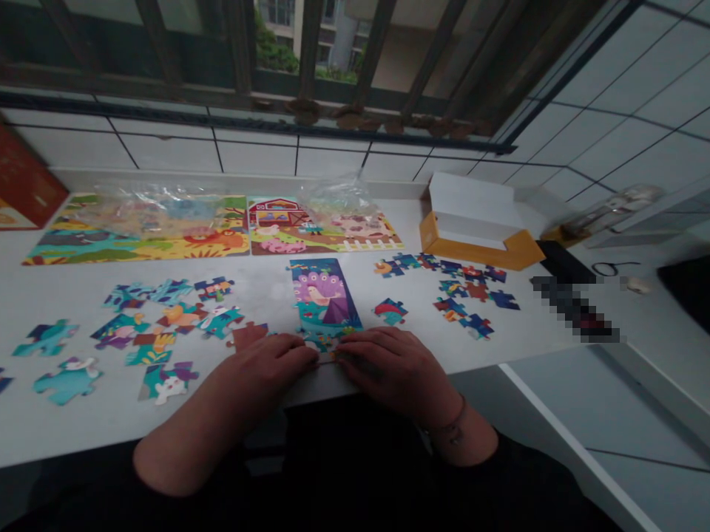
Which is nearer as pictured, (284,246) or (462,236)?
(284,246)

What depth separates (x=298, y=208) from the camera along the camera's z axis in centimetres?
52.1

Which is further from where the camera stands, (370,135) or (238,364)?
(370,135)

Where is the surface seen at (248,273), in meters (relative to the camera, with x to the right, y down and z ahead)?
(-0.175, 0.017, 0.370)

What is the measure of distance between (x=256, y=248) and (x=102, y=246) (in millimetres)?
234

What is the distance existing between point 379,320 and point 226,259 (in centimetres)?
28.2

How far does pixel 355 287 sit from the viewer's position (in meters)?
0.404

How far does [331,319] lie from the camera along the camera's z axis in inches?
13.67

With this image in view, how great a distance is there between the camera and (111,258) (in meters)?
0.323

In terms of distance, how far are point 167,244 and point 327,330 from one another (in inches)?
12.85

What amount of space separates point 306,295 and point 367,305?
0.100 metres

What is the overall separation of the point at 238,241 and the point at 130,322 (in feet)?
0.730

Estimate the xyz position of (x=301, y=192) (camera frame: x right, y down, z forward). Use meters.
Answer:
(-0.114, -0.208, 0.492)

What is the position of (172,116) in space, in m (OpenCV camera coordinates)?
(-0.294, -0.322, 0.353)

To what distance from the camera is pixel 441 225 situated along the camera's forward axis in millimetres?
573

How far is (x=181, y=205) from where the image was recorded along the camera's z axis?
431 mm

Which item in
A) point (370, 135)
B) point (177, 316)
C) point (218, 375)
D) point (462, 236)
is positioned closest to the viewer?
point (218, 375)

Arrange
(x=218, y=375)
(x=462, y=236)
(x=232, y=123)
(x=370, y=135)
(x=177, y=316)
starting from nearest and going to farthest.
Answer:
(x=218, y=375) < (x=177, y=316) < (x=232, y=123) < (x=370, y=135) < (x=462, y=236)

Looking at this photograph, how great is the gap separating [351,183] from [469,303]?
409mm

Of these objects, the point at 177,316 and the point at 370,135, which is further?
the point at 370,135

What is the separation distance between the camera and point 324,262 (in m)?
0.425

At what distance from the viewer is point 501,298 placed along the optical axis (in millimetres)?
471

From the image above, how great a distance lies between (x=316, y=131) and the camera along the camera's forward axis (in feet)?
1.441
